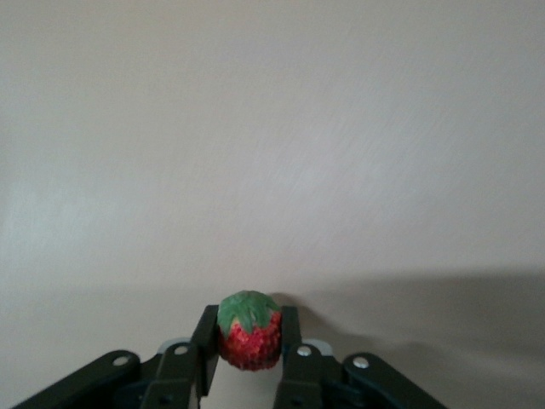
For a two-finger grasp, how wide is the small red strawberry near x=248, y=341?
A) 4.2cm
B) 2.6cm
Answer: B)
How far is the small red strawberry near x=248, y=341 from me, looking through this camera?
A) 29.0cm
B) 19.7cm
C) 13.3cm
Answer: C)
